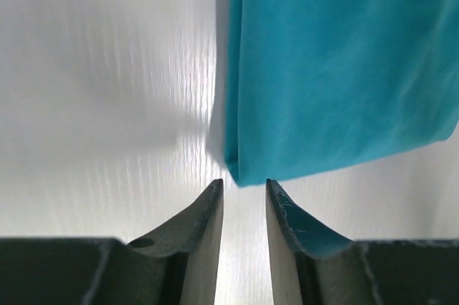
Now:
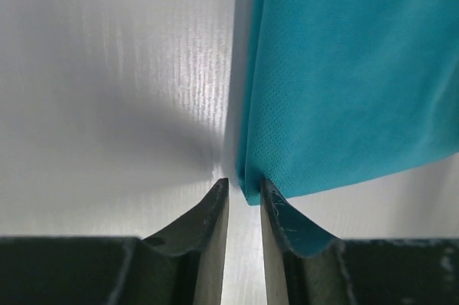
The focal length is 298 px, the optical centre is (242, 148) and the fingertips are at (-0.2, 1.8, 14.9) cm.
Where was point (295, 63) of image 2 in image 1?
[271, 59]
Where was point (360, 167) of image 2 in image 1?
[338, 153]
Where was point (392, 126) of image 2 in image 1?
[364, 115]
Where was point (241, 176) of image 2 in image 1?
[229, 162]
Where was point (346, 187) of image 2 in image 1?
[329, 172]
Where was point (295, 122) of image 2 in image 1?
[276, 113]
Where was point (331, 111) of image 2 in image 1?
[307, 102]
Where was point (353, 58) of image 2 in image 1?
[322, 55]
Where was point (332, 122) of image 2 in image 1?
[310, 113]
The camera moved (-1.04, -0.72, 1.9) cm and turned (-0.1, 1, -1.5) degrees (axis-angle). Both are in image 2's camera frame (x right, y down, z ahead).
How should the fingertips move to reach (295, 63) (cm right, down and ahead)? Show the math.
Same point in image 1: (271, 59)
Lens distortion: small
With the camera's turn undone = (271, 59) rotated by (0.1, -1, 1.5) degrees = (268, 59)
Shift in x = 268 - 295 = -27 px
Pixels from centre = 268 - 242 = 26 px
Depth = (focal length × move right - pixels from centre × move ahead) / shift = (298 × (-1.04) - 26 × 1.9) / (-27) = (-309.92 - 49.4) / (-27) = -359.32 / (-27) = 13.3 cm
Right of the camera = (x - centre x) × depth / focal length = (295 - 242) × 13.3 / 298 = 2.4 cm
Down from the camera = (y - centre y) × depth / focal length = (63 - 148) × 13.3 / 298 = -3.8 cm
From the fingertips = (right, down, depth) - fingertips = (2.4, -3.8, 13.3) - (-0.2, 1.8, 14.9) = (2.6, -5.6, -1.6) cm
Between the fingers? no
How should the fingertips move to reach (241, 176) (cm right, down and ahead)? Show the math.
Same point in image 1: (229, 162)
Lens distortion: small
With the camera's turn undone = (229, 162) rotated by (0.1, -1, 1.5) degrees = (223, 161)
Shift in x = 223 - 241 = -18 px
Pixels from centre = 223 - 242 = -19 px
Depth = (focal length × move right - pixels from centre × move ahead) / shift = (298 × (-1.04) - (-19) × 1.9) / (-18) = (-309.92 - (-36.1)) / (-18) = -273.82 / (-18) = 15.2 cm
Right of the camera = (x - centre x) × depth / focal length = (241 - 242) × 15.2 / 298 = -0.1 cm
Down from the camera = (y - centre y) × depth / focal length = (176 - 148) × 15.2 / 298 = 1.4 cm
From the fingertips = (right, down, depth) - fingertips = (-0.1, 1.4, 15.2) - (-0.2, 1.8, 14.9) = (0.1, -0.4, 0.3) cm
Between the fingers? yes
